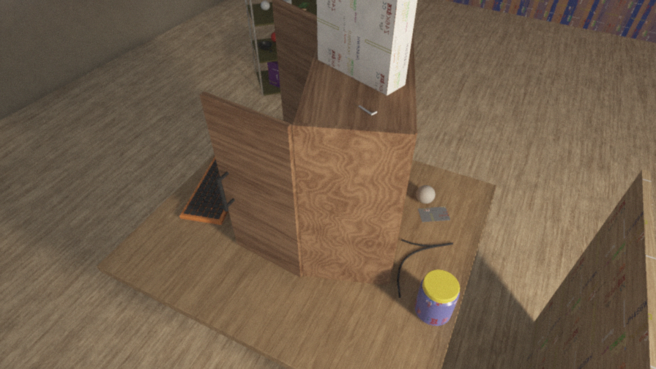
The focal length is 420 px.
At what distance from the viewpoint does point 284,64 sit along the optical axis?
1313mm

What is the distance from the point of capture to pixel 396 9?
722 millimetres

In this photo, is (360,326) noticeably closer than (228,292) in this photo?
Yes

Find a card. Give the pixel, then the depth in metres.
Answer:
(433, 214), 1.275 metres

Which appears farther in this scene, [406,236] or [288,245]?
[406,236]

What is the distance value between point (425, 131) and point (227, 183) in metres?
1.872

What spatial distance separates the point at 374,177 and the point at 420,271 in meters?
0.413

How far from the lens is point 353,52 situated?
0.851 m

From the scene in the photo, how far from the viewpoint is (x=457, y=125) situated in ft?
8.820

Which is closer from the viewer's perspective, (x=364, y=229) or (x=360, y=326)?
(x=364, y=229)

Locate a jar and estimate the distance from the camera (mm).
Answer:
(437, 297), 944 mm

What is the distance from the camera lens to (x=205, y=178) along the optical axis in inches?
53.71

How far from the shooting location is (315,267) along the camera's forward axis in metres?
1.087

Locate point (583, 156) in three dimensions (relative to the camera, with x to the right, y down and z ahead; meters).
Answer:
(1.495, -0.165, 2.475)

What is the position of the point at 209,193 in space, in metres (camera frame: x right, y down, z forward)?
(-0.367, 0.028, 1.315)

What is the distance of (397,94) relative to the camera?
84.5cm

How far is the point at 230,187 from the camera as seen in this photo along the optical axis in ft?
3.322

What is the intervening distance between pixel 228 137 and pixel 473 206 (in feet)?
2.589

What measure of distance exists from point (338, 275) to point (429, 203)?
0.394m

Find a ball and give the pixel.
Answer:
(425, 194)
